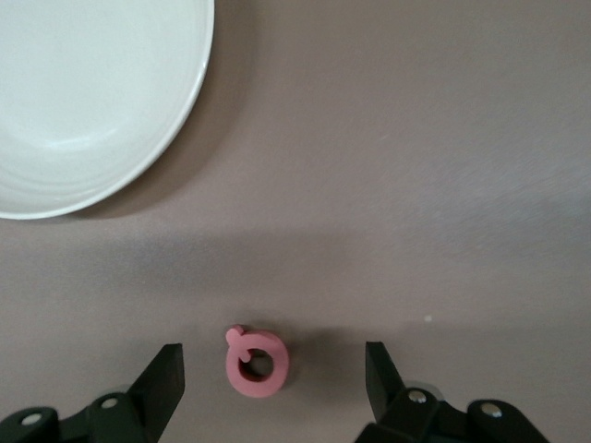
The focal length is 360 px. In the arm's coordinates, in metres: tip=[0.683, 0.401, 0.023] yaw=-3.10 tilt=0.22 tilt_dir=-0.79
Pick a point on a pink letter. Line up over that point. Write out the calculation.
Pink letter: pixel (257, 361)
Spot straight below the gripper: (281, 342)
Gap right in the image ≈ -0.015 m
Gap up in the image ≈ -0.012 m
Image right, in the arm's axes = (cos(yaw), sin(yaw)) = (cos(-3.10), sin(-3.10)) = (-0.999, -0.042)
Image up, in the arm's axes = (-sin(yaw), cos(yaw)) = (0.042, -0.999)
Move = gap right × image right + gap up × image up = -0.015 × (-0.999, -0.042) + (-0.012) × (0.042, -0.999) = (0.014, 0.013) m
Goal = tip + move = (0.683, 0.401) + (0.014, 0.013) = (0.697, 0.414) m
Distance to move = √(0.014² + 0.013²) = 0.019 m
Lined up already (within 0.02 m)? 0.019 < 0.02, so yes
